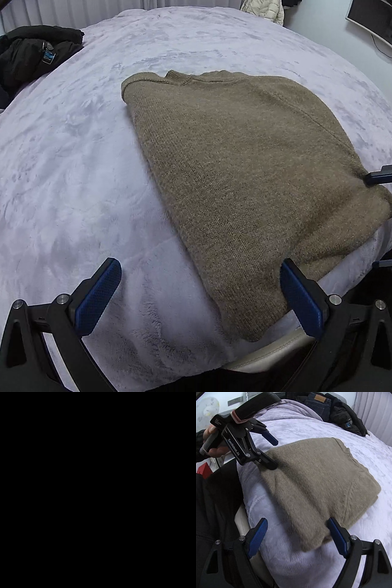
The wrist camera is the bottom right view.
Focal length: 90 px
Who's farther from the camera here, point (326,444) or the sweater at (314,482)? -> Point (326,444) sits farther back.
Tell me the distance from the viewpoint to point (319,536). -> Approximately 103 millimetres.
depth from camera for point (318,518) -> Estimated at 116 millimetres.
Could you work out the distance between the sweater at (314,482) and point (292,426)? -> It's about 417 millimetres.
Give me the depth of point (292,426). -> That's 404 millimetres.
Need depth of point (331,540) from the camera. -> It's about 114 millimetres away.
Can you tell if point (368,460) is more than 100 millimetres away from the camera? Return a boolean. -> True
